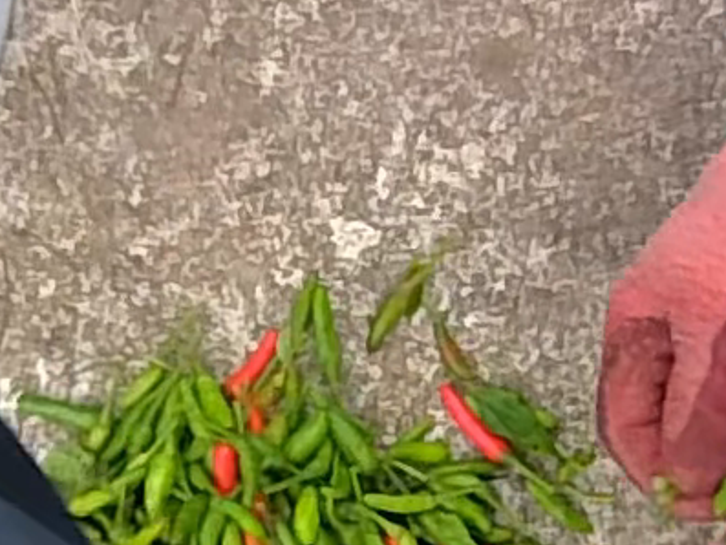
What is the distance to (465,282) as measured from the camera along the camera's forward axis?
0.488m

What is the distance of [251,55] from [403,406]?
16.5 centimetres

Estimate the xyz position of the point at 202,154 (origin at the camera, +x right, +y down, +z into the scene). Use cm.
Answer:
(-6.9, -5.0, 48.8)

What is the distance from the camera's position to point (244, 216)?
1.601 ft

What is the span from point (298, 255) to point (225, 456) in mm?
91

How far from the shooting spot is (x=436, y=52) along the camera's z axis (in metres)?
0.492

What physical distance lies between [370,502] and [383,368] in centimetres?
6.0

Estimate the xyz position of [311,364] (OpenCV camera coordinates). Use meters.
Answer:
(-0.022, 0.039, 0.481)

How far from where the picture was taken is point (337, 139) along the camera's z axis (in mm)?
488

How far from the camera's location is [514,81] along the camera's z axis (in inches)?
19.38

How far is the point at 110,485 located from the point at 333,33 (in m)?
0.211

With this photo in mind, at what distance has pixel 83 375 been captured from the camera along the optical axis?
0.482 m

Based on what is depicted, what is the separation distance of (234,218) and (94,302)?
7.0 cm

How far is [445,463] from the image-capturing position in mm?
475

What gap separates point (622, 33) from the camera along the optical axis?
0.498 meters

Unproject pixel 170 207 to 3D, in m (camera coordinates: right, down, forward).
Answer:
(-0.082, -0.028, 0.488)

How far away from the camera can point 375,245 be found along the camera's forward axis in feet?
1.601

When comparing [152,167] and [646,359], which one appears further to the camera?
[152,167]

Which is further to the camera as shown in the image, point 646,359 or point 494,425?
point 494,425

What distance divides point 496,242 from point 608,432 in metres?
0.140
